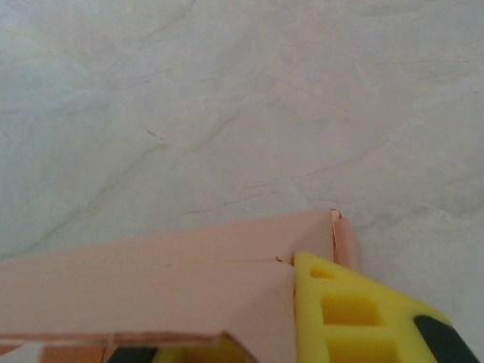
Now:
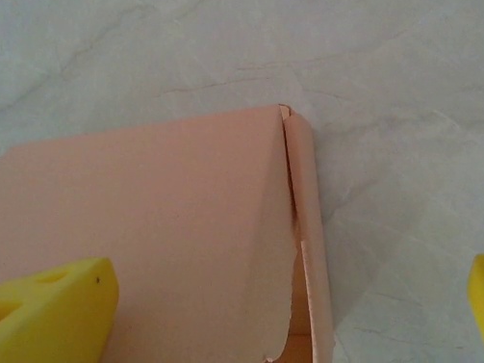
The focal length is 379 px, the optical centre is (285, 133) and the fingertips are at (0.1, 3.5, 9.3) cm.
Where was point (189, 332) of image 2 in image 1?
out of view
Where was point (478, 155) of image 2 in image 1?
[474, 240]
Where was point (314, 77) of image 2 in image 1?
[314, 187]
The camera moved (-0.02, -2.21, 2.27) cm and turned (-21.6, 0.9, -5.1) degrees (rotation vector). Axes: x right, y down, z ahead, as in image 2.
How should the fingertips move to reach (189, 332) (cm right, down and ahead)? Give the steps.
Same point in image 1: out of view, so can't triangulate
Depth by eye ~ 9.1 cm
Right of the camera = (x - centre x) * depth / focal length = (189 - 285) * 9.1 / 379 = -2.3 cm
Down from the camera = (y - centre y) * depth / focal length = (332 - 133) * 9.1 / 379 = 4.8 cm
Offset = (right, down, depth) - fingertips = (-2.3, 4.8, 9.1) - (0.1, 3.5, 9.3) = (-2.4, 1.3, -0.2) cm
Between the fingers? maybe
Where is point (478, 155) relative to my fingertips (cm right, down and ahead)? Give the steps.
Same point in image 1: (474, 240)
Lens distortion: small
With the camera's turn undone = (474, 240) rotated by (21.6, -0.9, 5.1) degrees = (456, 109)
Parallax in y = 109 - 155 = -46 px
Pixels from centre = 109 - 133 = -24 px
Depth = (focal length * move down - pixels from centre * move ahead) / parallax = (379 * (-2.21) - (-24) * 2.27) / (-46) = (-837.59 - (-54.48)) / (-46) = -783.11 / (-46) = 17.0 cm
Right of the camera = (x - centre x) * depth / focal length = (478 - 285) * 17.0 / 379 = 8.7 cm
Down from the camera = (y - centre y) * depth / focal length = (155 - 133) * 17.0 / 379 = 1.0 cm
Offset = (right, down, depth) - fingertips = (8.7, 1.0, 17.0) - (0.1, 3.5, 9.3) = (8.6, -2.5, 7.7) cm
Between the fingers? no
